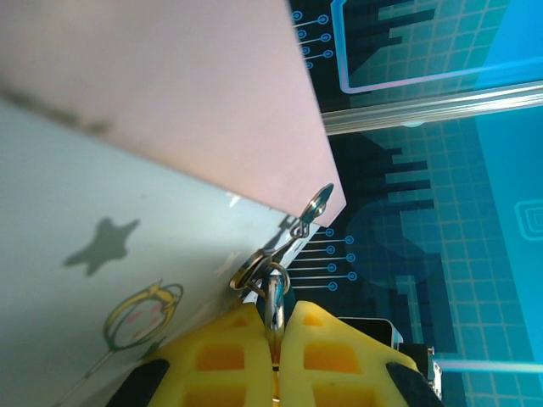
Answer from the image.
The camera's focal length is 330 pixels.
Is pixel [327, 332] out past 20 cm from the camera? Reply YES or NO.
NO
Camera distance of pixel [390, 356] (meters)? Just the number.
0.064
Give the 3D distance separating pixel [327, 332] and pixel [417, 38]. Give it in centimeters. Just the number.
62.2
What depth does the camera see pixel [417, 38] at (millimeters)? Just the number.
559
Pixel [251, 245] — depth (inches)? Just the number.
3.1
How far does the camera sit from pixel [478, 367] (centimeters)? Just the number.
54.4
